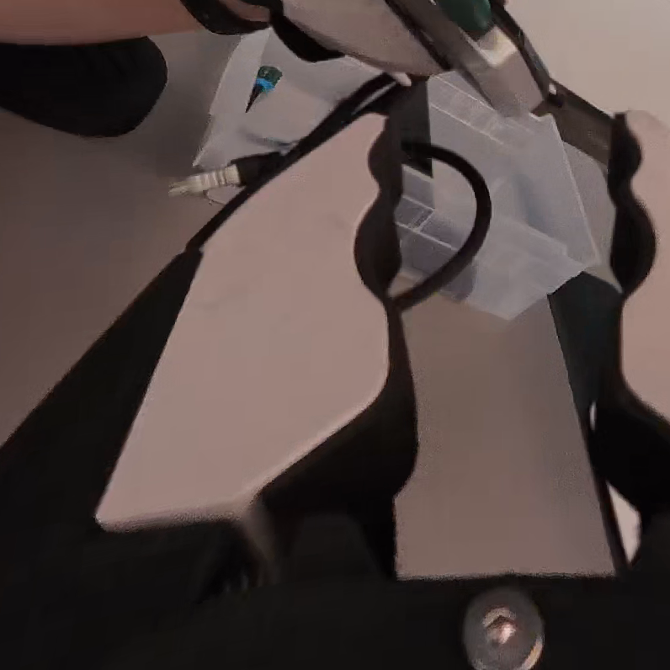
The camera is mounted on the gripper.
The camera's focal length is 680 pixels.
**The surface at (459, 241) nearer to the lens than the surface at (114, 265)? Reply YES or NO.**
NO

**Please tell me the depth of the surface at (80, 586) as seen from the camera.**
Approximately 71 mm

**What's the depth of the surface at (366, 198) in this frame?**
Approximately 103 mm

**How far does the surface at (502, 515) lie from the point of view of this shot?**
Approximately 461 mm

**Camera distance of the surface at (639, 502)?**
Approximately 76 mm

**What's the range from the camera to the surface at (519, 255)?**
Approximately 502 mm

